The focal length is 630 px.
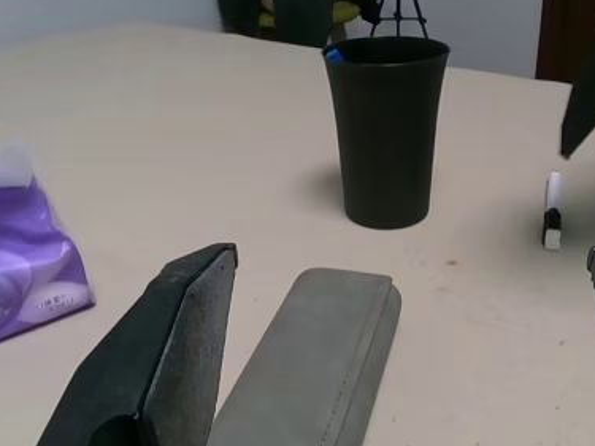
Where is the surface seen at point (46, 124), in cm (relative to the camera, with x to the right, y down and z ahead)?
(-25.7, -10.3, 66.2)

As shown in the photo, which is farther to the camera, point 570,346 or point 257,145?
point 257,145

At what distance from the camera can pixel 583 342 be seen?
30.3cm

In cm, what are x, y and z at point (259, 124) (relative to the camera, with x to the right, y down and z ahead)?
(-3.7, -9.9, 62.5)

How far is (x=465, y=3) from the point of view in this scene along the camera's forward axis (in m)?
2.240

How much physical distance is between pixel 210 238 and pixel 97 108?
1.128ft

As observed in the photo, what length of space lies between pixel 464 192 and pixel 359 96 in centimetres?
13.6

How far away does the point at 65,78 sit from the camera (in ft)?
2.717

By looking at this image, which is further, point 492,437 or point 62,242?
point 62,242

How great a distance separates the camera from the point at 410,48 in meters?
0.416

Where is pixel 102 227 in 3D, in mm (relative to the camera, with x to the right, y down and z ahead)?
(-135, 2, 450)

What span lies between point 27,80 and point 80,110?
0.180 m

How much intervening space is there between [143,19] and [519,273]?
1.537 metres

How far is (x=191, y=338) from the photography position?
0.101 metres

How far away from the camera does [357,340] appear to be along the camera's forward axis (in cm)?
28.2

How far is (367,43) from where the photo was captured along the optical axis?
42.0cm

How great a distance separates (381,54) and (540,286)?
0.188 meters

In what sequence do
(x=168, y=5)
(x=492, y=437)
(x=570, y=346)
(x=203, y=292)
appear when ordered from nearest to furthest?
1. (x=203, y=292)
2. (x=492, y=437)
3. (x=570, y=346)
4. (x=168, y=5)

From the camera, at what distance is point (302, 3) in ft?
5.360

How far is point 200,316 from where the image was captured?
0.106 m

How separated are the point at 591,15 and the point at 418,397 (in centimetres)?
204.4

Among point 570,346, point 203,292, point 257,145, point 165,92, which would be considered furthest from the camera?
point 165,92

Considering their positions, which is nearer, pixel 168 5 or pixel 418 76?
pixel 418 76
